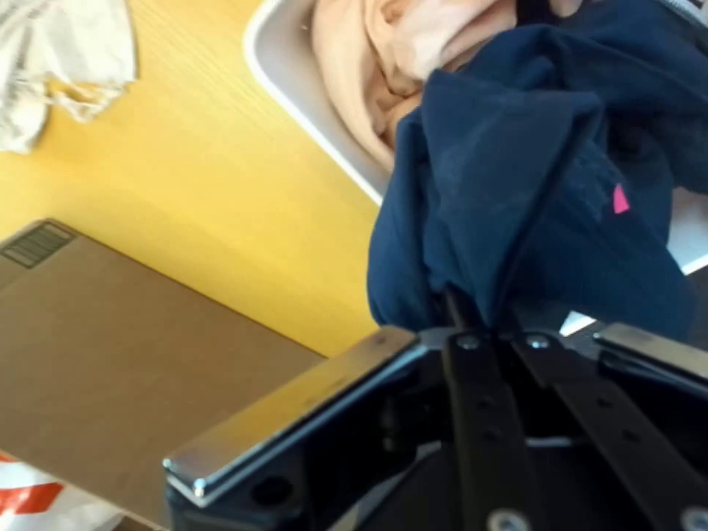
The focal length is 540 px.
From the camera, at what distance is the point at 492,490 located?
0.07 meters

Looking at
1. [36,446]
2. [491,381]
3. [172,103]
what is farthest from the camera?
[172,103]

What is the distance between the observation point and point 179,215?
61.9cm

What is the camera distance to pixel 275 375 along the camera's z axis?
2.052 feet

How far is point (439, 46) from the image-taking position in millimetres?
358

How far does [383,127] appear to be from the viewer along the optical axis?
0.39 m

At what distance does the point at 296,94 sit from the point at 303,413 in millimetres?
287

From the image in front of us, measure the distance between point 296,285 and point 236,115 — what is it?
0.20 meters

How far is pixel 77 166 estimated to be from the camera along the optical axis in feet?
2.03

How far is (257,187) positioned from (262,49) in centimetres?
25.1

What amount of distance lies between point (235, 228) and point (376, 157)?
0.26 meters

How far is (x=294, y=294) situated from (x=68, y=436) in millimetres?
261

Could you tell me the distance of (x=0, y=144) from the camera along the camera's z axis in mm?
615

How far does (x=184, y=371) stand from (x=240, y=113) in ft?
0.90

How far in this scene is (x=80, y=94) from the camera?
0.56 metres

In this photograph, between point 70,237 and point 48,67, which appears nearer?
point 48,67

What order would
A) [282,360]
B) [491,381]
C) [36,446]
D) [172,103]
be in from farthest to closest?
[282,360] → [172,103] → [36,446] → [491,381]

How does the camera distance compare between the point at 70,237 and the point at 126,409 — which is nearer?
the point at 126,409

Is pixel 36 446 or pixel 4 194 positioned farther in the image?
pixel 4 194

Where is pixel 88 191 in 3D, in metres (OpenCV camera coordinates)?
(-0.302, -0.085, 0.634)

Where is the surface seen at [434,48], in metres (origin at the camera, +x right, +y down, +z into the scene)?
(0.054, -0.145, 0.359)

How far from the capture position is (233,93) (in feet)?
1.72

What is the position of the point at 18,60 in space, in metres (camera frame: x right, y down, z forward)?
(-0.331, -0.203, 0.554)
